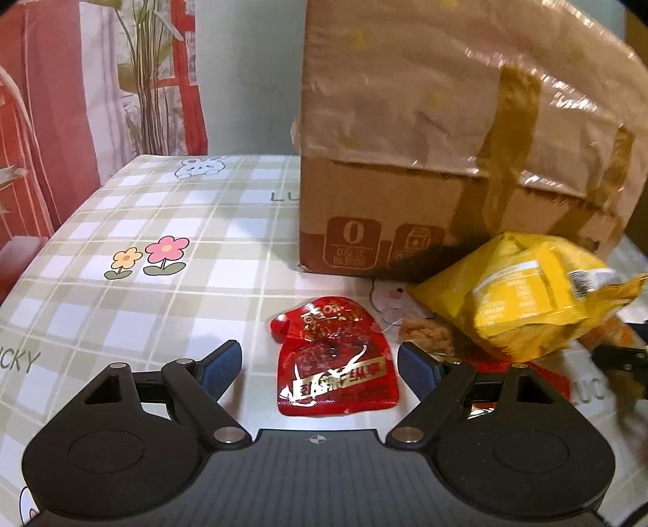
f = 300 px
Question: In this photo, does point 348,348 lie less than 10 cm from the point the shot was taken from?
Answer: nope

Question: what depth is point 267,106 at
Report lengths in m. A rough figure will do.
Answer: 1.07 m

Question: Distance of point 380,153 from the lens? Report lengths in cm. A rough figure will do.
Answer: 16 cm

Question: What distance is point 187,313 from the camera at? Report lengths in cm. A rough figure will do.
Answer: 19 cm

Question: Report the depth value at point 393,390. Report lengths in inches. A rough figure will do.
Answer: 6 in

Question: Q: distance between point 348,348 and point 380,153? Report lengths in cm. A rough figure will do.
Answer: 11 cm

